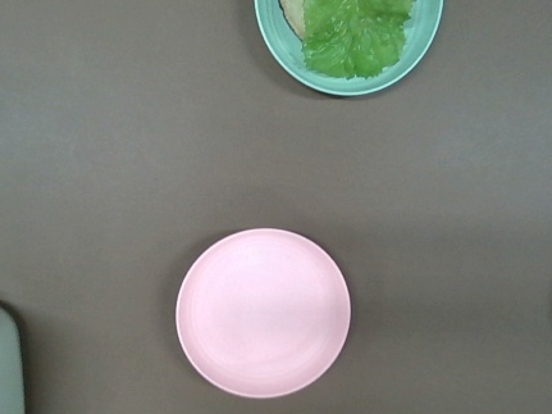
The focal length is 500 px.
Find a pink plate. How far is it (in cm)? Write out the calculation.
Location: (264, 303)
Edges: (177, 312), (350, 312)
Apparent size = 350 − 177 = 173 px
True size ≈ 19.7 cm
Depth = focal length × true size ÷ apparent size = 500 × 19.7 ÷ 173 = 56.9 cm
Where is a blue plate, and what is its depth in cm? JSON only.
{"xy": [283, 44], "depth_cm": 51.7}
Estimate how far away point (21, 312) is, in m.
0.562
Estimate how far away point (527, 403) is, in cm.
62.4
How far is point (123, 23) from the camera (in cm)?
51.6
